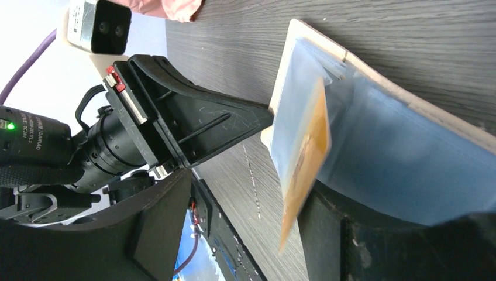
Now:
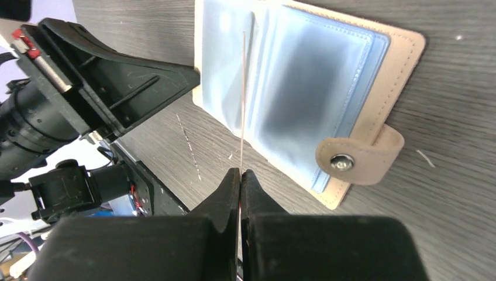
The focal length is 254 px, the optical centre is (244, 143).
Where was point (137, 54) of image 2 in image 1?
[213, 80]
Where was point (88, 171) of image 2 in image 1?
[157, 182]
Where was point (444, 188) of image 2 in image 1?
out of view
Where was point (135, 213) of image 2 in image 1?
[193, 228]
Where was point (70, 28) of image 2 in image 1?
[154, 63]
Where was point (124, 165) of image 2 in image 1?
[188, 180]
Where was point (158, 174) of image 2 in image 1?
[218, 198]
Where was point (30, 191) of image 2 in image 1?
[107, 195]
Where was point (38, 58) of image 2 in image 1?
[123, 92]
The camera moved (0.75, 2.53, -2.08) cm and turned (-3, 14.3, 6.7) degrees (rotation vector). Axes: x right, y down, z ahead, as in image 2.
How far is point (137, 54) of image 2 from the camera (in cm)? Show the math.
Match in image 1: (213, 80)
Lens distortion: small
Without the rotation = (213, 80) rotated by (3, -14.3, -6.7) degrees = (135, 69)
Shift in y = 69 − 54 = 15 px
Pixels from centre = 69 − 143 = -74 px
Depth = (focal length × move down − pixels from centre × move ahead) / shift = (254 × 2.53 − (-74) × (-2.08)) / 15 = (642.62 − 153.92) / 15 = 488.7 / 15 = 32.6 cm
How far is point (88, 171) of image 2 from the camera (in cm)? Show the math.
Match in image 1: (157, 182)
Lens distortion: small
Without the rotation = (157, 182) rotated by (3, -14.3, -6.7) degrees = (84, 188)
Shift in y = 188 − 171 = 17 px
Pixels from centre = 188 − 143 = 45 px
Depth = (focal length × move down − pixels from centre × move ahead) / shift = (254 × 2.53 − 45 × (-2.08)) / 17 = (642.62 − (-93.6)) / 17 = 736.22 / 17 = 43.3 cm
